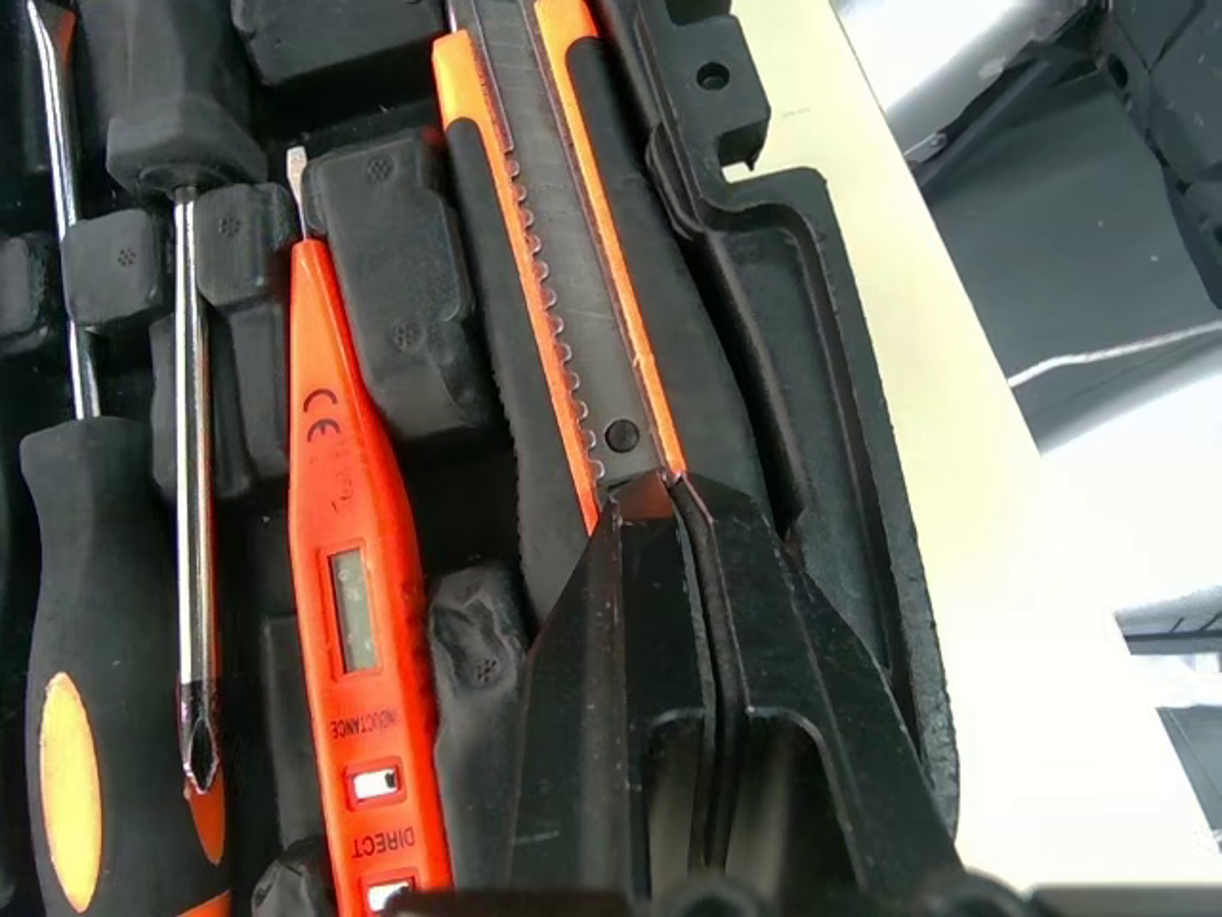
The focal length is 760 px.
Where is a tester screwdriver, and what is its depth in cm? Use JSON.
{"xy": [342, 574], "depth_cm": 10.5}
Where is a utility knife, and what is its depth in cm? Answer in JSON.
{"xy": [564, 266], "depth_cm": 11.2}
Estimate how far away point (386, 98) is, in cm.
13.8
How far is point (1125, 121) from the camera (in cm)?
30.9
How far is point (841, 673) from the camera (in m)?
0.063
